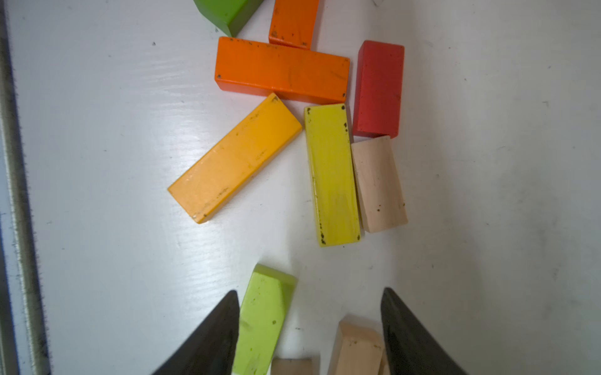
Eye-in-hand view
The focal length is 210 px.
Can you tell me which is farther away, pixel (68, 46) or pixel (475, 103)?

pixel (475, 103)

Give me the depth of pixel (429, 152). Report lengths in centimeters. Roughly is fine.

17

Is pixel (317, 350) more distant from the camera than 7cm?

Yes

